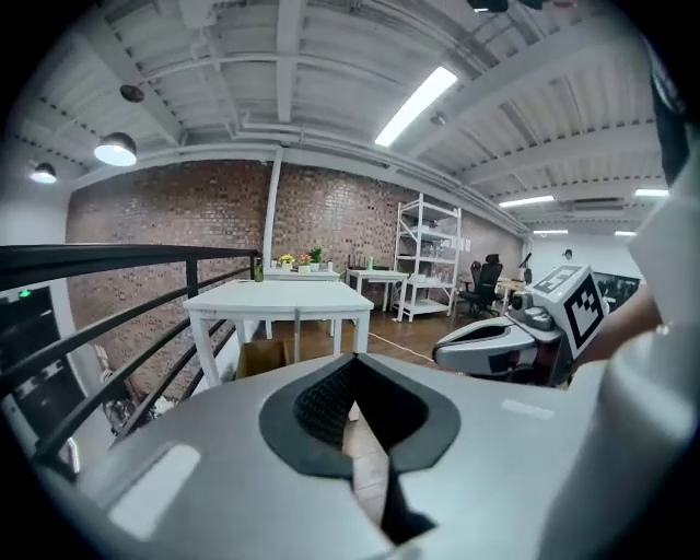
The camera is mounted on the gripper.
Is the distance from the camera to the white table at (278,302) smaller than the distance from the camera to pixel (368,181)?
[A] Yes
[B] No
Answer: [A] Yes
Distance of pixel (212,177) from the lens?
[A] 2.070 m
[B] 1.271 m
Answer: [A] 2.070 m
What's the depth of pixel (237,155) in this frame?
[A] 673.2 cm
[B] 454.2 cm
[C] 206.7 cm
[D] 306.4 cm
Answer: [C] 206.7 cm
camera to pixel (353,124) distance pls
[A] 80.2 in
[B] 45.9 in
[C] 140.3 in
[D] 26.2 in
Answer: [A] 80.2 in
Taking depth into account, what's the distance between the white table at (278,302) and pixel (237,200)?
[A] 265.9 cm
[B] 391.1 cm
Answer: [A] 265.9 cm
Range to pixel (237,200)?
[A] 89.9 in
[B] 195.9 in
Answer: [A] 89.9 in
